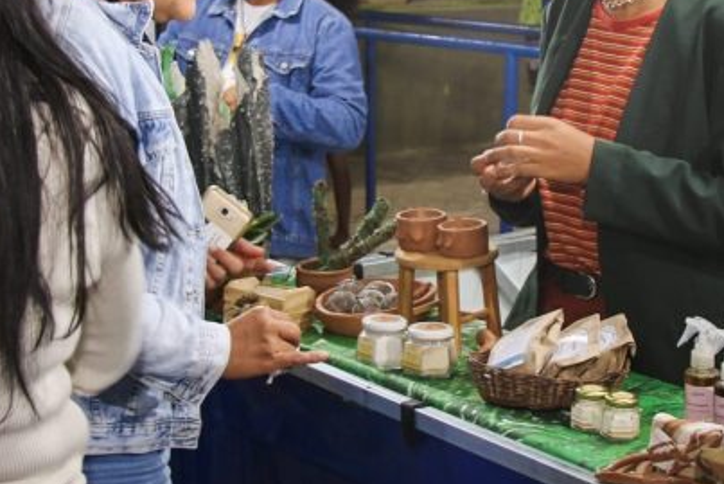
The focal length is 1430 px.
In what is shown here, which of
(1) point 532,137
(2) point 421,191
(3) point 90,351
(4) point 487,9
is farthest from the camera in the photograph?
(4) point 487,9

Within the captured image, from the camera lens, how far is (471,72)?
12.5 meters

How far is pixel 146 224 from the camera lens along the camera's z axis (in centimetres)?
151

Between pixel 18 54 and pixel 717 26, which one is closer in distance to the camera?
pixel 18 54

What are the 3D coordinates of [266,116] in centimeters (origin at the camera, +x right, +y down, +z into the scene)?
(-24, -32, 361)

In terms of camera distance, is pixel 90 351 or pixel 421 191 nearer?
pixel 90 351

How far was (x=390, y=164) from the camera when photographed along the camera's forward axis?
10199 millimetres

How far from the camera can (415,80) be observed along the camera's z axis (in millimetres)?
12004

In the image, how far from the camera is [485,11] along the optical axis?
62.7ft

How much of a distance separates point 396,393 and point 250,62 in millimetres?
1297

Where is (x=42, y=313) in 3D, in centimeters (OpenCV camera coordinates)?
(-33, 7, 145)

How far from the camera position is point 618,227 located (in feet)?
8.42

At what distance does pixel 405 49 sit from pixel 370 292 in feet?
33.7

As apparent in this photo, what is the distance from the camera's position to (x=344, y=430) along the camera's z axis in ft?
8.90

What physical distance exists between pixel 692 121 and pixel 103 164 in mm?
1363

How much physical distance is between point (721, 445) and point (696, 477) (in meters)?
0.11

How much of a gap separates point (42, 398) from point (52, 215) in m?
0.20

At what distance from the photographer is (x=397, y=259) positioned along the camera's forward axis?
2.84m

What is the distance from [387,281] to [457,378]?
0.52 m

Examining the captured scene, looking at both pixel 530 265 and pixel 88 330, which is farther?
pixel 530 265

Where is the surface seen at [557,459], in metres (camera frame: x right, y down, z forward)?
(0.30, 0.33, 2.25)

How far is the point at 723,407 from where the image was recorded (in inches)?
88.0

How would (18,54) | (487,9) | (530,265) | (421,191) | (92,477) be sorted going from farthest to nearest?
(487,9) > (421,191) > (530,265) > (92,477) > (18,54)
